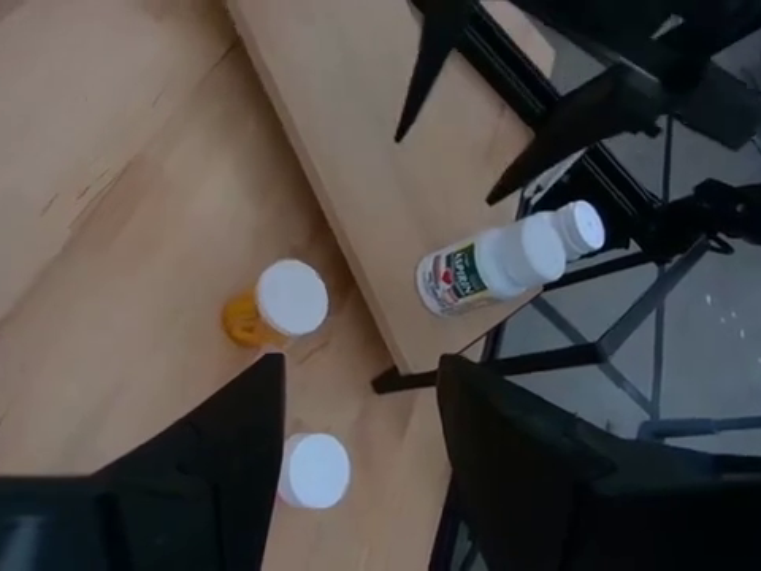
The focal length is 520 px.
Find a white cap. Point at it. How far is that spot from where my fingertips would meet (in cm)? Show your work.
Where the fingertips would meet: pixel (366, 380), depth ≈ 11.0 cm
White cap: pixel (292, 298), depth ≈ 30.1 cm
Ahead = object depth - fingertip depth = 30.1 - 11.0 = 19.1 cm
Right of the fingertips ≈ -2.5 cm
Down from the fingertips ≈ -1.4 cm
Straight-line distance = √(ahead² + right² + down²) = √(19.1² + (-2.5)² + (-1.4)²) = 19.3 cm
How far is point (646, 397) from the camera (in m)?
2.25
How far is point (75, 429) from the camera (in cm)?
28.0
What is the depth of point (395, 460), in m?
0.39
